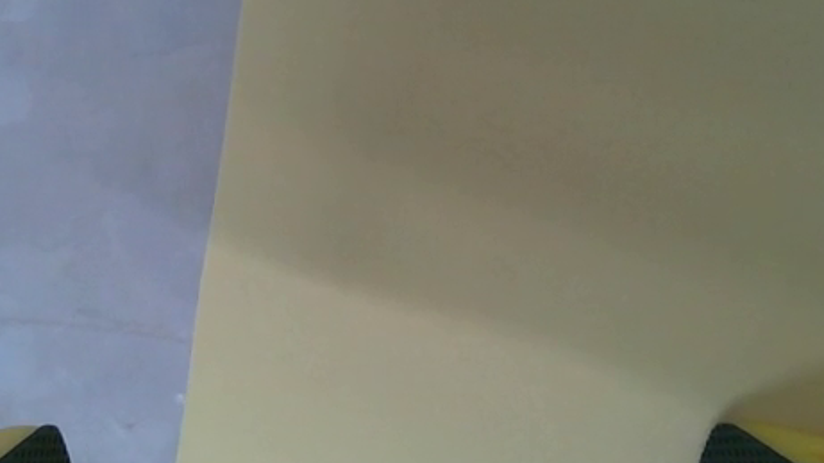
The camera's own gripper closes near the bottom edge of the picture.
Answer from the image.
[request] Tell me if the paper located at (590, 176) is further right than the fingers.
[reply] Yes
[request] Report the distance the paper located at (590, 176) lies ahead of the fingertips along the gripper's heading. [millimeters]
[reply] Approximately 13 mm.
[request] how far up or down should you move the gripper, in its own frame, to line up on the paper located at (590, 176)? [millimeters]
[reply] Up: 36 mm.
